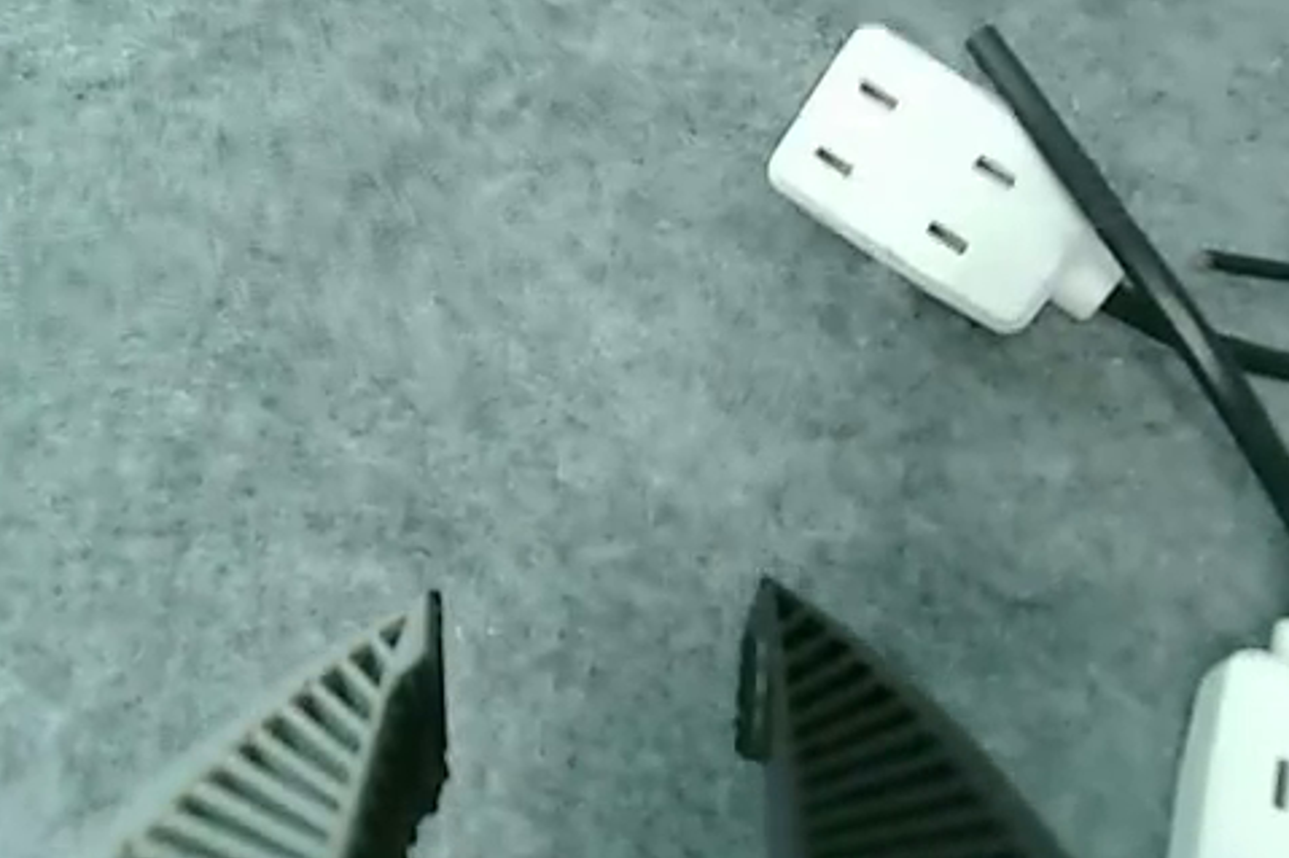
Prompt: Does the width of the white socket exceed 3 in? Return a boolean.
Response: false

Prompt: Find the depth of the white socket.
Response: 7.5 in

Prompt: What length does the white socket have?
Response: 2.3 in

